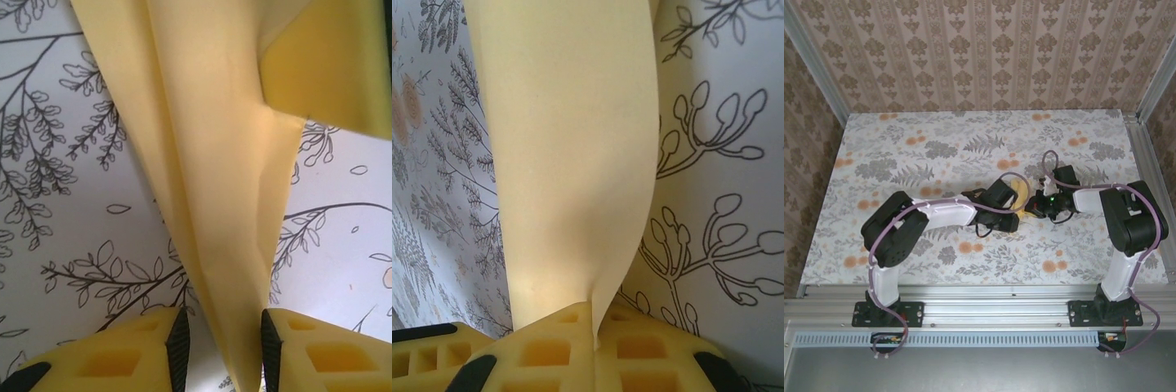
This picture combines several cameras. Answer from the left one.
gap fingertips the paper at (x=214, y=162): 44 millimetres.
